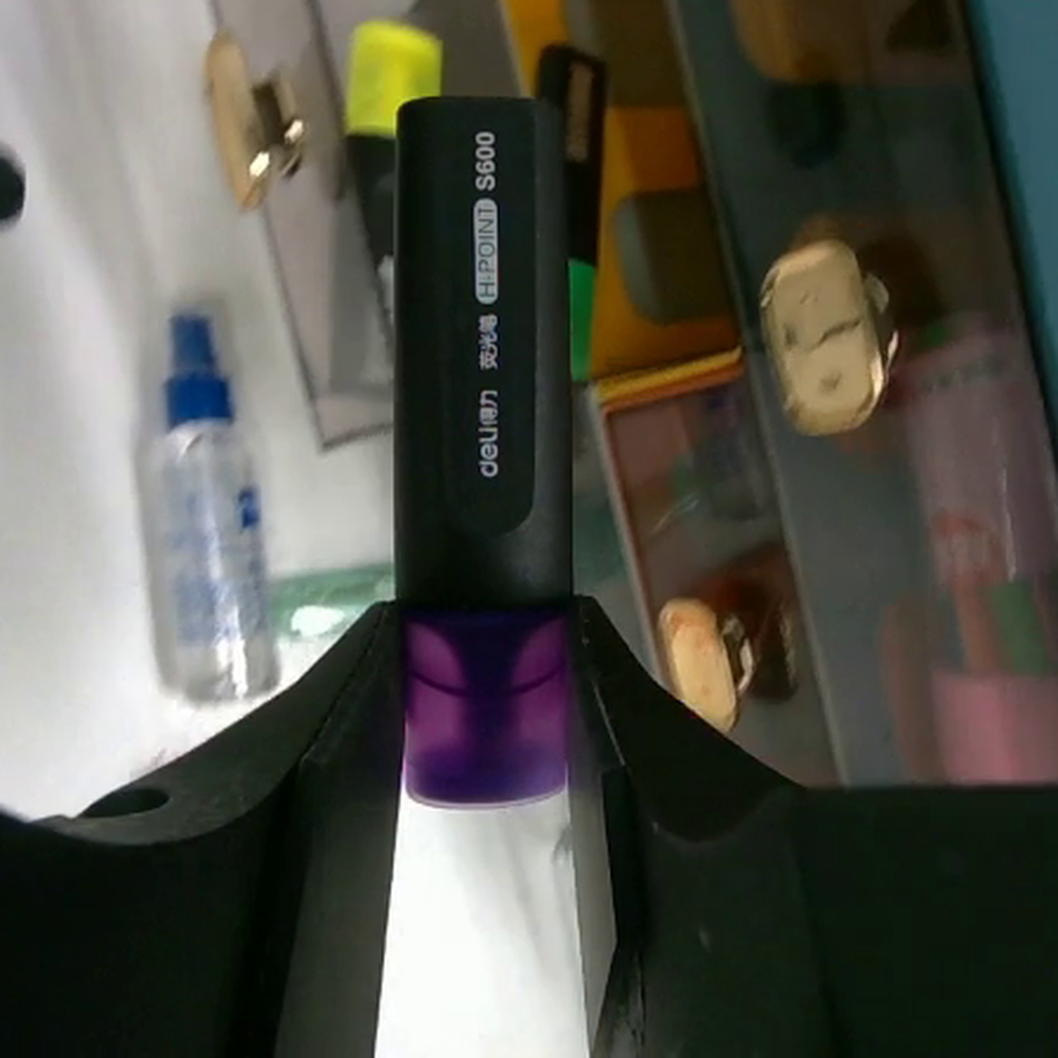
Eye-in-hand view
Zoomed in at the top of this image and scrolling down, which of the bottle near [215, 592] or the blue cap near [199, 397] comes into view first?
The blue cap
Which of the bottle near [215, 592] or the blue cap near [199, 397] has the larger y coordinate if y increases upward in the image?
The blue cap
